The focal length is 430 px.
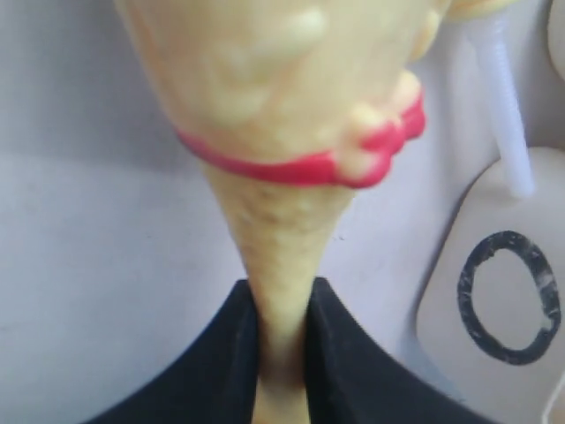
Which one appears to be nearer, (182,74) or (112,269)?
(182,74)

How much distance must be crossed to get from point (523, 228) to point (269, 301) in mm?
177

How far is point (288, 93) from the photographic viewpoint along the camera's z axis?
0.063 m

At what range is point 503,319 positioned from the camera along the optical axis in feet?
0.741

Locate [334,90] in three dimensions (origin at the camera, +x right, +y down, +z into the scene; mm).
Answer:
(8, -15, 65)

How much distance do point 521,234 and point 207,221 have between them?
0.157m

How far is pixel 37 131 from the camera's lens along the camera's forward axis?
154 millimetres

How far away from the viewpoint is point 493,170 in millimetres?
249

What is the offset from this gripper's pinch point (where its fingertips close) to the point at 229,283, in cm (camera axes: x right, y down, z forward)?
(-2.6, 1.3, 9.7)

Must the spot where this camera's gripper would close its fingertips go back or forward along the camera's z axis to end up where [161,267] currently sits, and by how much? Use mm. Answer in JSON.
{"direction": "forward", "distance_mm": 77}

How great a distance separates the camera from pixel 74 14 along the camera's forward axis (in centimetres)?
14.4

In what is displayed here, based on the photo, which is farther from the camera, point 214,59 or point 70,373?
point 70,373

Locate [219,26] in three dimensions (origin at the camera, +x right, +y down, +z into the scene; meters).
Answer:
(-0.008, -0.022, 0.057)

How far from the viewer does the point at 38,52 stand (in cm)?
14.4

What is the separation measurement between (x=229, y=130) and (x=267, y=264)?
0.035 meters

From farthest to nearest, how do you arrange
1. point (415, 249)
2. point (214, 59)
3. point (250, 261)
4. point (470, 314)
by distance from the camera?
point (415, 249), point (470, 314), point (250, 261), point (214, 59)

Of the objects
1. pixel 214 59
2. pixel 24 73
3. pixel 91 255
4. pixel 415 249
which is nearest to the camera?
pixel 214 59

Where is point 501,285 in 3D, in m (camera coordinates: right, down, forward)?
(0.115, 0.048, 0.229)

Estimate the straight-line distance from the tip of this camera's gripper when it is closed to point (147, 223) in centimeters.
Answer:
8.8

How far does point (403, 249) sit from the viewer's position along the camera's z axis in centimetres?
26.3

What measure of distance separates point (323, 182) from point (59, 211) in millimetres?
132

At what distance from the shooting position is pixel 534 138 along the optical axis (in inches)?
10.64

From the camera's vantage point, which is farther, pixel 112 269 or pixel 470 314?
pixel 470 314

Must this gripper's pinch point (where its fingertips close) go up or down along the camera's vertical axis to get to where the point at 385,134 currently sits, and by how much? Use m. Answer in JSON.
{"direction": "up", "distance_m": 0.041}

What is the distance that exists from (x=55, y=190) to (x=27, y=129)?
0.080ft

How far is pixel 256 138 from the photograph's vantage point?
0.222 feet

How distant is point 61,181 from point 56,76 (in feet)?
0.127
